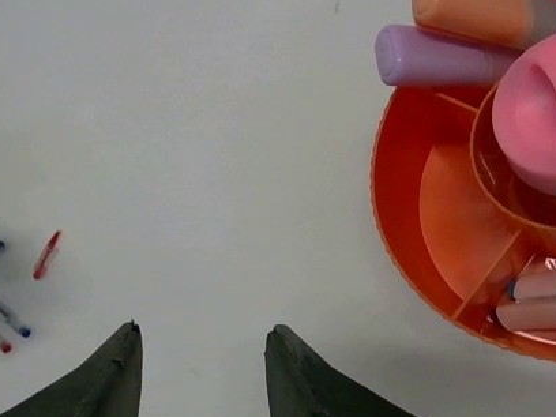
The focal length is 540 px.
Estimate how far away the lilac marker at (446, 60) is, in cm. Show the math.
Real size ≈ 1.7 cm
Edges: (445, 84), (447, 37)
Size in pixels = √((447 − 445)² + (84 − 37)²) = 47 px
Depth = focal length × real size ÷ size in pixels = 540 × 1.7 ÷ 47 = 19.5 cm
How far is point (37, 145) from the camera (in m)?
0.53
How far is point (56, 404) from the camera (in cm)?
8.9
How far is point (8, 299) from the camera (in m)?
0.53
